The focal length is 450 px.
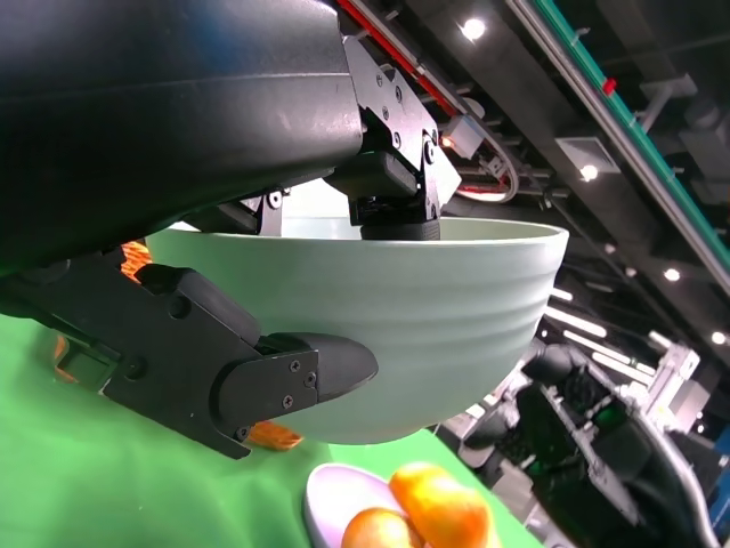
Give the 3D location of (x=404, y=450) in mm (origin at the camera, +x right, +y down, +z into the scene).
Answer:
(47, 263, 668)

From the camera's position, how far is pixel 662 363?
2.40 m

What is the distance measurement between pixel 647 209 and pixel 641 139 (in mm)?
1622

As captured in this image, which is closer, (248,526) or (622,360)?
(248,526)

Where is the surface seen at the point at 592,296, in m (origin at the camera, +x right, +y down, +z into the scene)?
(3.156, 0.299, 6.361)

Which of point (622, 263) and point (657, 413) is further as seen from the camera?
point (622, 263)

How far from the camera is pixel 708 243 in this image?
405.5 cm

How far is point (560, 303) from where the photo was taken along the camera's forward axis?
20.835 ft

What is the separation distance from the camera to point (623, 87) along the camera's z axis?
3788mm

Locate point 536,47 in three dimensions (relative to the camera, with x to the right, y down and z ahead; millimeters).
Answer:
(1362, -1894, 3664)

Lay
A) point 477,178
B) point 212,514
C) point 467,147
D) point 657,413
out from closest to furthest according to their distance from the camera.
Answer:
point 212,514, point 657,413, point 467,147, point 477,178

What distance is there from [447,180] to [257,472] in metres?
2.43

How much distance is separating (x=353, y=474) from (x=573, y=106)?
4417mm

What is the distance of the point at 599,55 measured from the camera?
3669mm

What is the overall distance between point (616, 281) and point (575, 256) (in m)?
0.70

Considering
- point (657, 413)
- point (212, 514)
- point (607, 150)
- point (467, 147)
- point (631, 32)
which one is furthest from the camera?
point (467, 147)

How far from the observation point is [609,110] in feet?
10.96

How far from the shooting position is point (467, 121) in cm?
506.8

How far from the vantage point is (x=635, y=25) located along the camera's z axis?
3.27m

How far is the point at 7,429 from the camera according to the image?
0.829 feet

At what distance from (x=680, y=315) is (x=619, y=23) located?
164.27 inches

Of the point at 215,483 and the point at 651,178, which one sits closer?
the point at 215,483

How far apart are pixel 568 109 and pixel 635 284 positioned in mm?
2785
